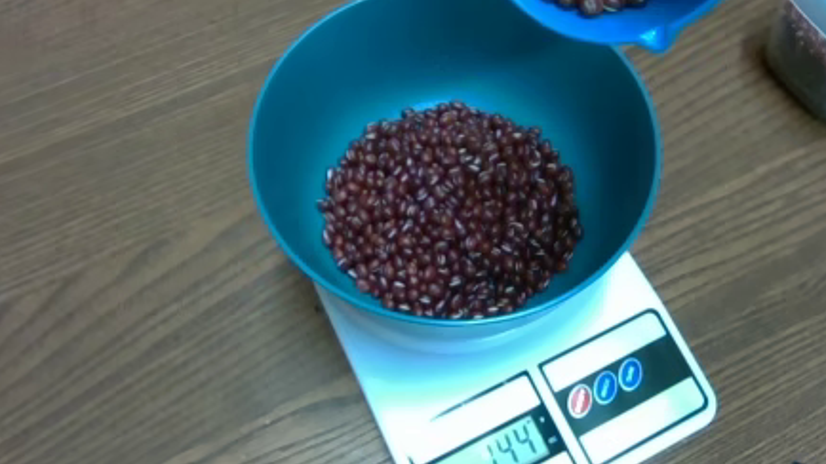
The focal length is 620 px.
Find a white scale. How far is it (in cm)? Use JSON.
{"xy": [526, 409], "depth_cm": 29.0}
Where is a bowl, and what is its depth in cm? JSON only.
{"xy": [432, 42], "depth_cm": 30.1}
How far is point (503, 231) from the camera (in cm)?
28.5
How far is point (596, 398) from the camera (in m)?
0.295
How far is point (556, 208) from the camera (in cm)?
29.6
